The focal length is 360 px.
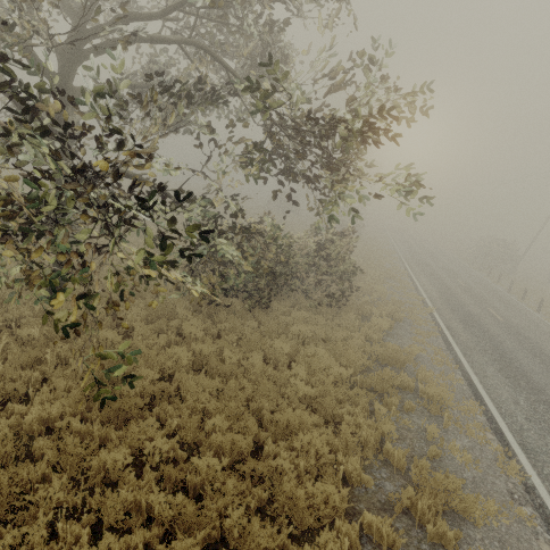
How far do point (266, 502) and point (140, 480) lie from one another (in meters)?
2.08

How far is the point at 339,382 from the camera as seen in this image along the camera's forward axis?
10.0m

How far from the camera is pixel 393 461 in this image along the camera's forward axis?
25.2ft

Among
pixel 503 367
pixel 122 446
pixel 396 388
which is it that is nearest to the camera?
pixel 122 446

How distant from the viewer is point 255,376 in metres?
9.08

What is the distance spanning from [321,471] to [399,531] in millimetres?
1443

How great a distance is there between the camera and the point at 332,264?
14227 mm

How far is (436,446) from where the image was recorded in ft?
28.4

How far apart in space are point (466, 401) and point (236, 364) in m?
6.64

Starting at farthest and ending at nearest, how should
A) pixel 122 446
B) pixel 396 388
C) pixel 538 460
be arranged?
pixel 396 388 > pixel 538 460 > pixel 122 446

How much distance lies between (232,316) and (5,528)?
22.6 ft

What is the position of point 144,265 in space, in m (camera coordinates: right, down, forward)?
(-2.02, -0.16, 5.56)

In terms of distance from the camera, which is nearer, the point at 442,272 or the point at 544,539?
the point at 544,539

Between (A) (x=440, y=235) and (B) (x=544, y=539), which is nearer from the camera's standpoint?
(B) (x=544, y=539)

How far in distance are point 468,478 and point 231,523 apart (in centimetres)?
518

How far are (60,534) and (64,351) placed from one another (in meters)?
4.22

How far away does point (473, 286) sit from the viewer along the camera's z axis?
27.0m

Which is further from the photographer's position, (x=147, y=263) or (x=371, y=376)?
(x=371, y=376)

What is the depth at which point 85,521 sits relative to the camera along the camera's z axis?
16.6 feet

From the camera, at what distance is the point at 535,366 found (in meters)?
14.3

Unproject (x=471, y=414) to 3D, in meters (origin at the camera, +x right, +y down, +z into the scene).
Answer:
(5.22, 3.66, 10.36)

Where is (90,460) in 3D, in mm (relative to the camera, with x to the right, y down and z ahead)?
(-3051, 3028, 6184)

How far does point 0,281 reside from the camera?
6.13 m
